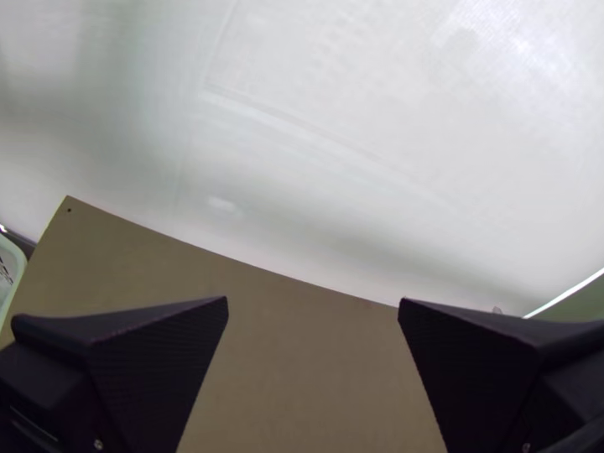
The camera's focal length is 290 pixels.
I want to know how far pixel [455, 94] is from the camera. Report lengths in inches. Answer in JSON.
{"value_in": 11.3}
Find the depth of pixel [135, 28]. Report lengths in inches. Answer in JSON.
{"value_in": 9.1}
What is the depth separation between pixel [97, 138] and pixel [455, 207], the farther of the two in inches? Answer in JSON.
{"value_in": 3.5}
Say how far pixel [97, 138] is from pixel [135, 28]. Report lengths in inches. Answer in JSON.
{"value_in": 7.6}
